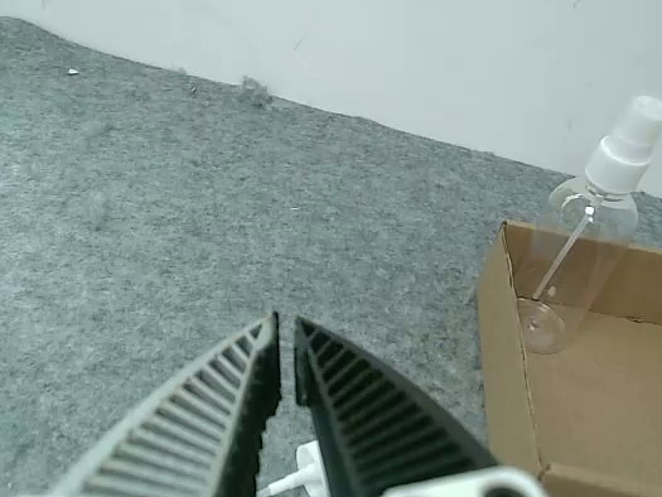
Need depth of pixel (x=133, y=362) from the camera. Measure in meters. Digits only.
0.33
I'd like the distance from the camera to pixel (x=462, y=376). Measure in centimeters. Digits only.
35
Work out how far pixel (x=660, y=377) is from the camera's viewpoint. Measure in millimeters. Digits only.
363
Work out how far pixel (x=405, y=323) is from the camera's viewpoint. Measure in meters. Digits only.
0.38
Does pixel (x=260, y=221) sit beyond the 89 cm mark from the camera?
No.
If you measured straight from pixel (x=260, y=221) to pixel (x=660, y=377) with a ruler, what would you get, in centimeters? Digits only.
29
